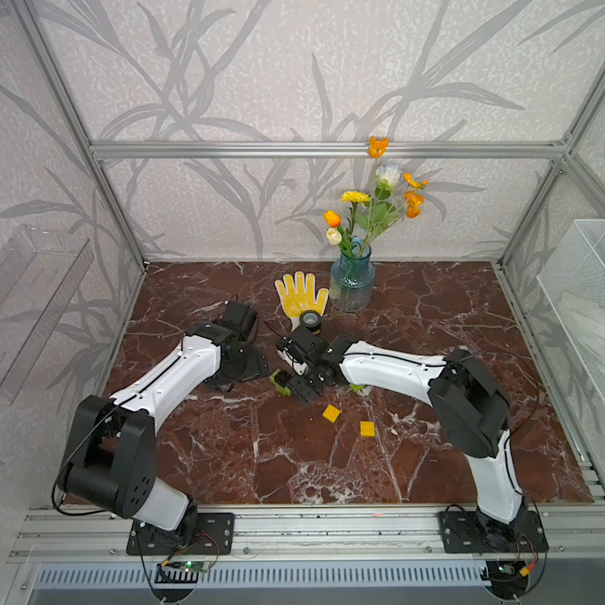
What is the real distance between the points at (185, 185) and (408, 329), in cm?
73.9
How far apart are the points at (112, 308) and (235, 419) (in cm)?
51.6
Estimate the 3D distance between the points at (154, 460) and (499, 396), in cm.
47.3
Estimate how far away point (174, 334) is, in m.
1.062
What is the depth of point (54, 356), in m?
0.865
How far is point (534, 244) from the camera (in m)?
1.143
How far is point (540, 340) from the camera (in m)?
1.098
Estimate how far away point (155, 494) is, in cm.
54.8
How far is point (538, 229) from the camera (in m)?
1.114
